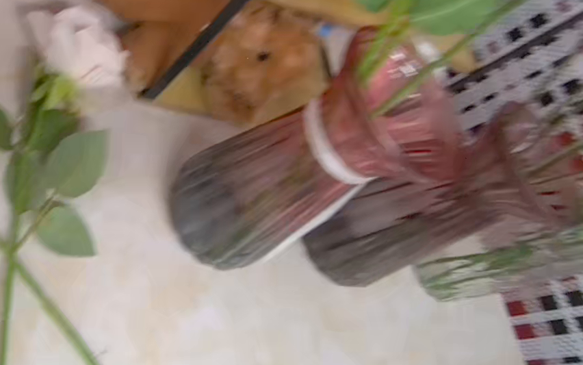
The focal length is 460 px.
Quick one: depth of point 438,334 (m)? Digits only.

0.617

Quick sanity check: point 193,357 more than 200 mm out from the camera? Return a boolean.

True

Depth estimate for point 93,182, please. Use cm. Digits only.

34.1

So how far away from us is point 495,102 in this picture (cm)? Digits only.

84.3

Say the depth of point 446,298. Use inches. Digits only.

25.2

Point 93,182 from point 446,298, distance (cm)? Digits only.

46.5

